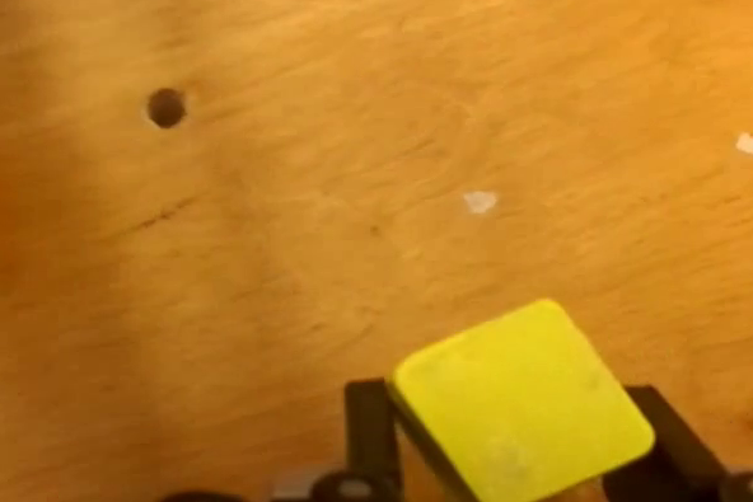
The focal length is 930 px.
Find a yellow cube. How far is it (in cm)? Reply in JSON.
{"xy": [515, 399], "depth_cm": 15.5}
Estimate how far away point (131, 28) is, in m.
0.230
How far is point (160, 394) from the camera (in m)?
0.214
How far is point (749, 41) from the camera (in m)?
0.223
